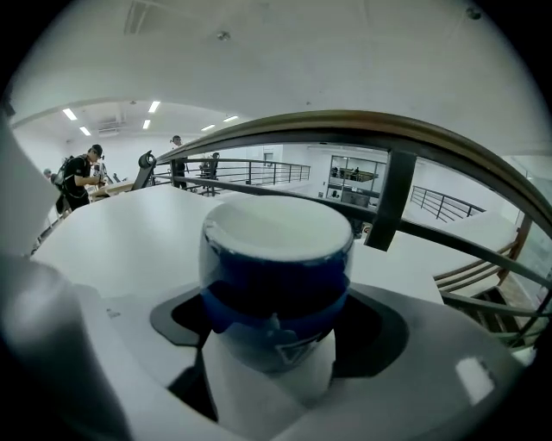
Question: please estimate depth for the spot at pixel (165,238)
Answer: Somewhere near 0.198 m.

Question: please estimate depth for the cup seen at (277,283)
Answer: Somewhere near 0.062 m.

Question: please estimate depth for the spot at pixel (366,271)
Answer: Somewhere near 0.149 m.

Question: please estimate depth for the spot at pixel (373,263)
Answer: Somewhere near 0.163 m.

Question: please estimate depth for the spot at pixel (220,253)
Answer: Somewhere near 0.066 m.

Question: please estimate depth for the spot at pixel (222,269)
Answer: Somewhere near 0.067 m.

